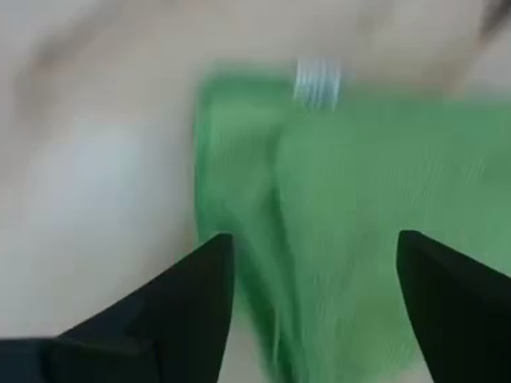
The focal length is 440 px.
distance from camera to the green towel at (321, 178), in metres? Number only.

0.169

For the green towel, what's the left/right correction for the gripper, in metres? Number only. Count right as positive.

0.008

